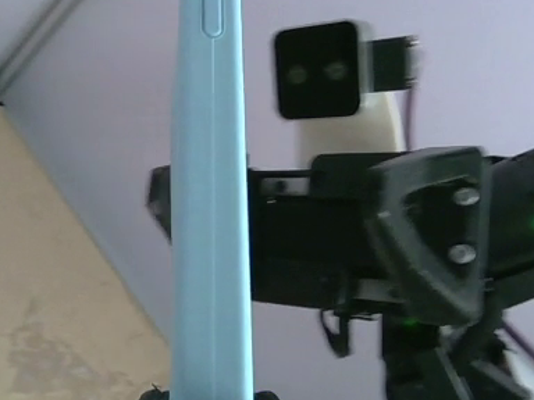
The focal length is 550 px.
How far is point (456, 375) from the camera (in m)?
0.29
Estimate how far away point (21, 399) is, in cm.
52.7
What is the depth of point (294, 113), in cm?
24.8
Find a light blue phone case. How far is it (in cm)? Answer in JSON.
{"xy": [210, 389], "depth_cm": 7.7}
